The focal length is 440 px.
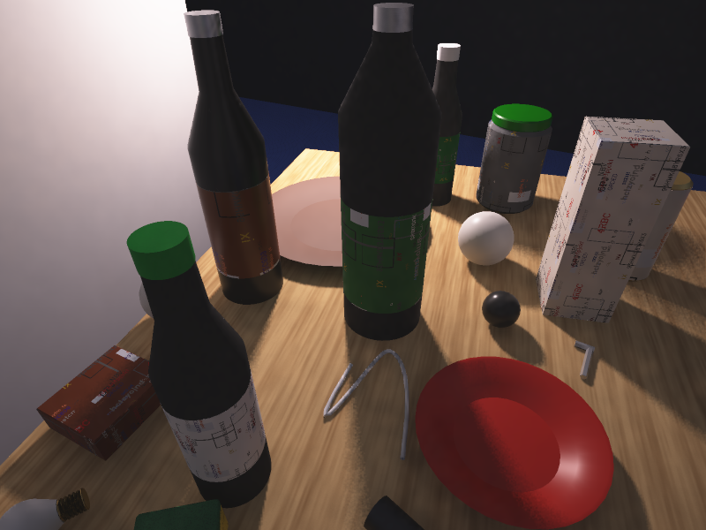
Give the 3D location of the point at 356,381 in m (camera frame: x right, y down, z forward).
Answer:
(0.003, 0.114, 0.434)

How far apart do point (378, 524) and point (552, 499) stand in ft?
0.444

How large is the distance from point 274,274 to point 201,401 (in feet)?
0.895

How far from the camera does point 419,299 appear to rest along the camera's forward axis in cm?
47.6

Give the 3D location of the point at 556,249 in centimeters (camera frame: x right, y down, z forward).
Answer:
(22.2, -1.7, 48.4)

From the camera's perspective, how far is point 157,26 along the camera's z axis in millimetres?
763

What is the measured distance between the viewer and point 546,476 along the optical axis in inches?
13.99

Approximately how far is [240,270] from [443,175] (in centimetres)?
35.4

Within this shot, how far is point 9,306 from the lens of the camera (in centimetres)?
58.9

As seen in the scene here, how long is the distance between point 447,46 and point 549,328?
38.8 centimetres

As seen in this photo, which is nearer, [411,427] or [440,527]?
[440,527]

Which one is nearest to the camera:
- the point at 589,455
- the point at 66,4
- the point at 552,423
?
the point at 589,455

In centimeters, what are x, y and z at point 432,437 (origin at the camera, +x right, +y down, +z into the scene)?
(6.7, 14.5, 37.2)

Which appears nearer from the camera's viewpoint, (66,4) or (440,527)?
(440,527)

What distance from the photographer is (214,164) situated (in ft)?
1.387

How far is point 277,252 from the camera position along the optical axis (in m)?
0.523

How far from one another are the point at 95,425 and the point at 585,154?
19.69 inches

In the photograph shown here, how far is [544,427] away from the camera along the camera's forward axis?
1.280 ft

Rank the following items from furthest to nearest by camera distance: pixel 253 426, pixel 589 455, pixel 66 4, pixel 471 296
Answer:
pixel 66 4
pixel 471 296
pixel 589 455
pixel 253 426

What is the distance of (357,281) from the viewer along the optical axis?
44.4 centimetres

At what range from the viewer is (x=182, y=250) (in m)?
0.225

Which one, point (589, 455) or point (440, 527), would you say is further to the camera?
point (589, 455)

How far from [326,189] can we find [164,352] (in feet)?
1.717
